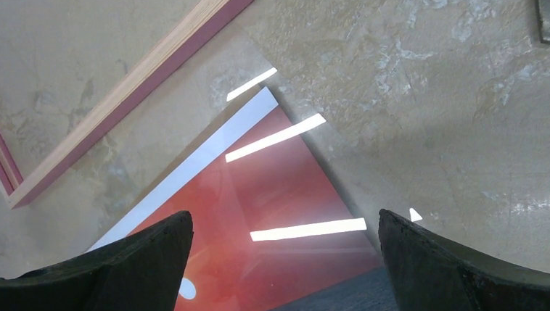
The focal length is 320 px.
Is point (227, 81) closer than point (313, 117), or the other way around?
point (313, 117)

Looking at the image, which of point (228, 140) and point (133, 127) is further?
point (133, 127)

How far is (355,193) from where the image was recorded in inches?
8.47

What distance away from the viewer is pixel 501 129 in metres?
0.167

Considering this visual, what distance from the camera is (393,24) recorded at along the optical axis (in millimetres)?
183

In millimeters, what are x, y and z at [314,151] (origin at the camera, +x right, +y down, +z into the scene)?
(28, -2, 224)

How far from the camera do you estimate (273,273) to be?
26.3cm

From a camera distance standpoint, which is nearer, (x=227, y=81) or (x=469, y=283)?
(x=469, y=283)

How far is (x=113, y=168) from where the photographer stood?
337mm

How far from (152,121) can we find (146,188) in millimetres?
70

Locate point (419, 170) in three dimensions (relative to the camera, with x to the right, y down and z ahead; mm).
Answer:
(90, 10, 192)

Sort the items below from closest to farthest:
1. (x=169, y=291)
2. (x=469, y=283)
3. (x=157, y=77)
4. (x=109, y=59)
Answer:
1. (x=469, y=283)
2. (x=169, y=291)
3. (x=157, y=77)
4. (x=109, y=59)

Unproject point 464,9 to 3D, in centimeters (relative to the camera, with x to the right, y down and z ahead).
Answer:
(10.2, -7.8, 16.5)

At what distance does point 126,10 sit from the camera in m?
0.283

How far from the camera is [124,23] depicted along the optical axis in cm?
28.7

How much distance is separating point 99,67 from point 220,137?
0.156m

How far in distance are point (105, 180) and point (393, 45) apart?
31.6 cm

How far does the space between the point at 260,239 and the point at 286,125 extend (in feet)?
0.326

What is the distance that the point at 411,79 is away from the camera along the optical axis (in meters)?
0.184

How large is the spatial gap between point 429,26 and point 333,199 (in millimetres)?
124

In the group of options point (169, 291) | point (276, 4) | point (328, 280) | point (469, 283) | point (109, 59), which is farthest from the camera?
point (109, 59)

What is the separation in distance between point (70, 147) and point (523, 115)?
383 mm

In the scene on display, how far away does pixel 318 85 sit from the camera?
213 mm
